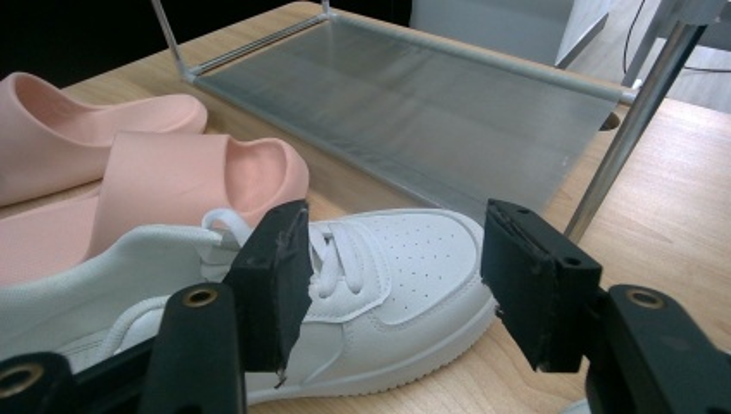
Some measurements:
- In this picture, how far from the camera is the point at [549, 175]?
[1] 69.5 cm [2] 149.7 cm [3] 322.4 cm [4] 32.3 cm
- 4
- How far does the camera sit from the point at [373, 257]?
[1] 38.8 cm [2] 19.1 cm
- 2
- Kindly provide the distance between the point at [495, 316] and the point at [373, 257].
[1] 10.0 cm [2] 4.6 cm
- 1
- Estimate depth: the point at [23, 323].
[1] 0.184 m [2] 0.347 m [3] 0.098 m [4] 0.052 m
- 1
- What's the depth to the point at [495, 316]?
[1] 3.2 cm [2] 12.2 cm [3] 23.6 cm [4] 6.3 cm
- 3
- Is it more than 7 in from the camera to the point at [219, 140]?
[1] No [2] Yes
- 2
